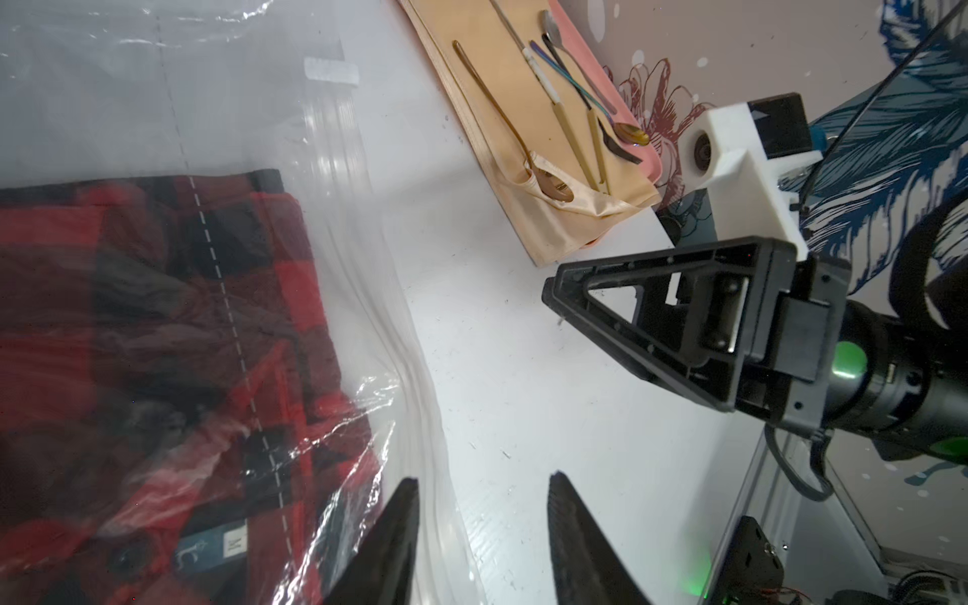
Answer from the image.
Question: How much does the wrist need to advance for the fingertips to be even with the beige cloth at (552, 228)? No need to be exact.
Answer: approx. 11in

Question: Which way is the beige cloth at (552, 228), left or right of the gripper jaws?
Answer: right

